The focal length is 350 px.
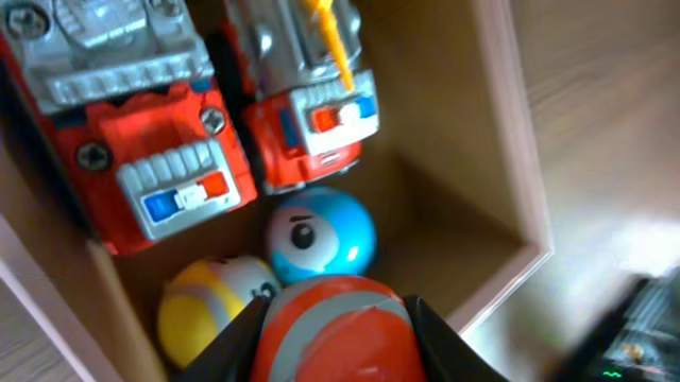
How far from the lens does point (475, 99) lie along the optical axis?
0.178 metres

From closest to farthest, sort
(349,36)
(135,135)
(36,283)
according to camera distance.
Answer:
(36,283), (135,135), (349,36)

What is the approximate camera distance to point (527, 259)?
17.9 centimetres

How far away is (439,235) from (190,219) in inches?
7.02

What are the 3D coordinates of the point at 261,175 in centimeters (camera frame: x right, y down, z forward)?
(-4.1, -0.8, 17.8)

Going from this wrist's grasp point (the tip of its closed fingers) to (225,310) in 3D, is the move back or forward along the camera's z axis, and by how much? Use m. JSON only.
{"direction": "forward", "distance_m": 0.063}

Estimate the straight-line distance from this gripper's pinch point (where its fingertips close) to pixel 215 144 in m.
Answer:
0.065

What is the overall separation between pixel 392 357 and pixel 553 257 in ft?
1.211

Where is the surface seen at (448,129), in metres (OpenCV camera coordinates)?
(0.064, -0.037, 0.203)

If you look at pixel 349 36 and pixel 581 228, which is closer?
pixel 349 36

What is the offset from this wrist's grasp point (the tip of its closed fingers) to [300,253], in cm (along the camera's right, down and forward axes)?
(-2.1, -0.1, 8.9)

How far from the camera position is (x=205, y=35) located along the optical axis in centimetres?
17.1

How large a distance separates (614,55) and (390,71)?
13.18 inches

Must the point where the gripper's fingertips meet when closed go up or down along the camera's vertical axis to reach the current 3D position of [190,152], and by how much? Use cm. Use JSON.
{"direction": "up", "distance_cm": 4.6}

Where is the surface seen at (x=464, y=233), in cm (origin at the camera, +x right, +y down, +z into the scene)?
(8.2, 2.8, 22.7)

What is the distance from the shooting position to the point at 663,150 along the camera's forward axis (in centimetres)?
47.6

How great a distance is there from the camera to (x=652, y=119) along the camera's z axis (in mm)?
452

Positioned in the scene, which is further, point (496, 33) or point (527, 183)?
point (527, 183)

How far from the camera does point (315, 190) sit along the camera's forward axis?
7.90 inches

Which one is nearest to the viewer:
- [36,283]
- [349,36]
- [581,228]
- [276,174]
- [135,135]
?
[36,283]

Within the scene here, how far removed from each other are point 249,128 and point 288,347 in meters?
0.120

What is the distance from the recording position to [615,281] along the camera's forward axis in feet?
1.457

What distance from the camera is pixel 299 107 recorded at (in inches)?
5.48

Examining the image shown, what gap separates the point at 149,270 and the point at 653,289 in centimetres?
64.5

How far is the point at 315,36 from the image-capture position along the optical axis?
0.445ft

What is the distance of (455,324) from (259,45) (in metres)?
0.144

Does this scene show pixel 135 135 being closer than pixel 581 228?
Yes
